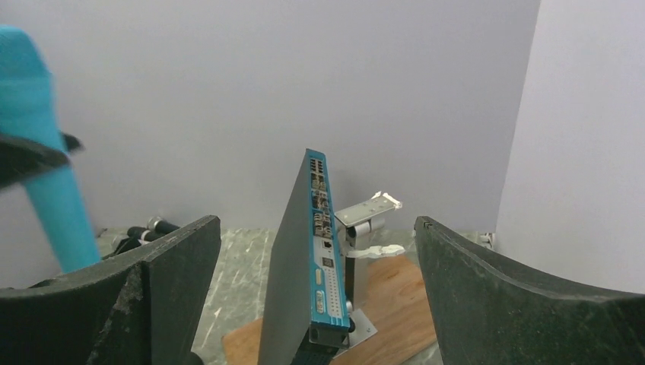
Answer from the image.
**What's the camera's distance to the spot at (370, 325)? Answer in inches.**
around 25.0 inches

**Which has more distance from the camera: the spot at (393, 276) or the spot at (264, 183)?**
the spot at (264, 183)

**Find the distance between the spot at (159, 182) and the camera. Answer in inches.**
around 36.7 inches

**does the spot at (420, 59) sit further than 60 inches away from the lens**
nope

**Tell me how far it is between the spot at (393, 276) and the spot at (264, 183). Answer in inches.**
around 15.9 inches

**How far into the scene is the spot at (263, 233), counting from the camera? Answer in inches.**
around 36.7 inches

